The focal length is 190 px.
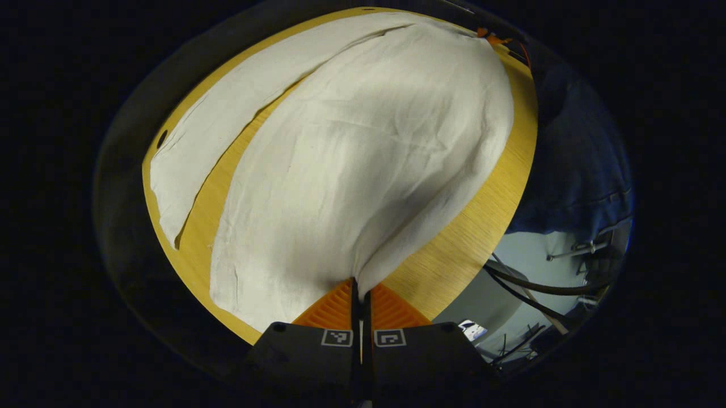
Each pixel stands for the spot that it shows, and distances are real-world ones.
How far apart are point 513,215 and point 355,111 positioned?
18.1cm

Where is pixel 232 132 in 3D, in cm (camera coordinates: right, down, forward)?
(-15.0, -9.8, 15.1)

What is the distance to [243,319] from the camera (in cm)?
14.2

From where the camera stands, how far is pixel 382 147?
139 mm

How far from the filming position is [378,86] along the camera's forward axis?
0.145m

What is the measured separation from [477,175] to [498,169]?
0.100 feet

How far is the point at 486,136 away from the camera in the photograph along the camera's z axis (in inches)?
5.02

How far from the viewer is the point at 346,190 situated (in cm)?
13.9

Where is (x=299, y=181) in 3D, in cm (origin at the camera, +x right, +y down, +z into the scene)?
(-5.3, -2.5, 14.3)

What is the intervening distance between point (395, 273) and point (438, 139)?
129 mm

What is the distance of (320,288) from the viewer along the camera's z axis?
138 millimetres

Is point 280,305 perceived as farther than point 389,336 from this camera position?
Yes

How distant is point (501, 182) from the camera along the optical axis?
0.128 m

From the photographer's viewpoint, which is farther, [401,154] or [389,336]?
[401,154]

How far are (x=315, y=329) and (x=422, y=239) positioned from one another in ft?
0.329

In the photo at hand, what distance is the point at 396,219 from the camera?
5.29 inches
